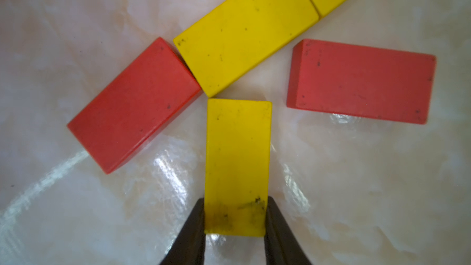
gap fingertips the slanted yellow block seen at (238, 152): 3.4 centimeters
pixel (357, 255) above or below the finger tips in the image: below
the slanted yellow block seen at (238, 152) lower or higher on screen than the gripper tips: higher
